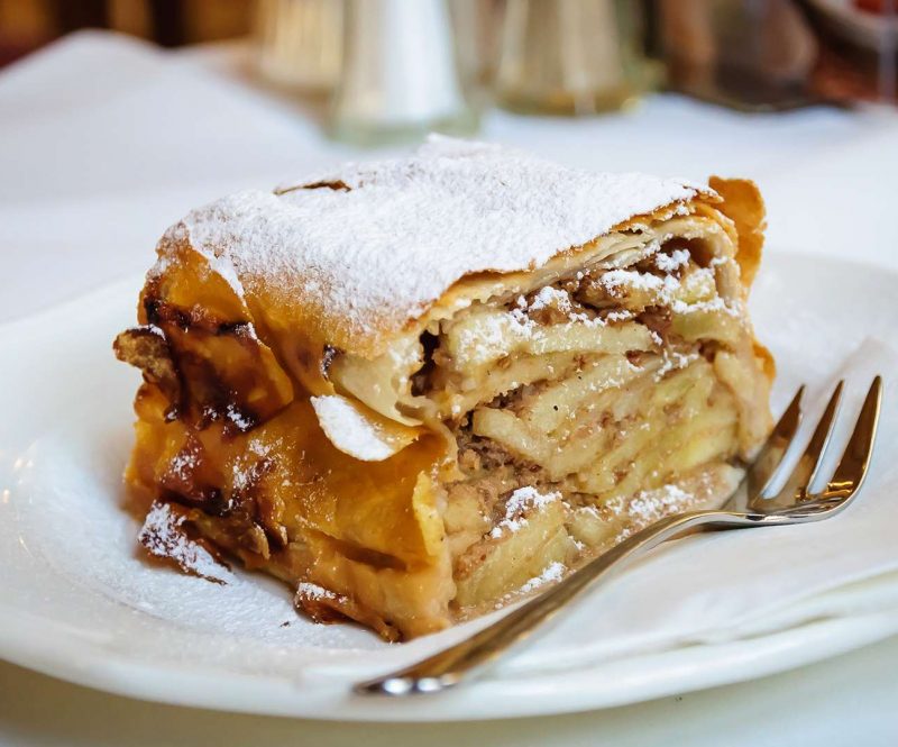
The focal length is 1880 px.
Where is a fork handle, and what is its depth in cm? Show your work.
Location: (539, 609)
Edge pixels: (364, 693), (758, 515)
Size in the image = √((758 - 364)² + (693 - 515)²) = 432 px
True size ≈ 6.9 cm
Distance = focal length · true size / size in the image = 1880 · 6.9 / 432 = 30.0 cm
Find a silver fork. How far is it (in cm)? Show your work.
Location: (665, 529)
Edge pixels: (355, 691), (876, 426)
Size in the image = √((876 - 355)² + (691 - 426)²) = 585 px
True size ≈ 10.8 cm
Distance = focal length · true size / size in the image = 1880 · 10.8 / 585 = 34.7 cm
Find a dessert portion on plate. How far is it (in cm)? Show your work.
Location: (443, 375)
Edge pixels: (138, 434), (749, 321)
Size in the image = √((749 - 138)² + (434 - 321)²) = 621 px
True size ≈ 11.9 cm
Distance = focal length · true size / size in the image = 1880 · 11.9 / 621 = 36.0 cm
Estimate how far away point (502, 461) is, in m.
0.358
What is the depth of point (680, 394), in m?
0.390
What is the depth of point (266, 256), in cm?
36.1
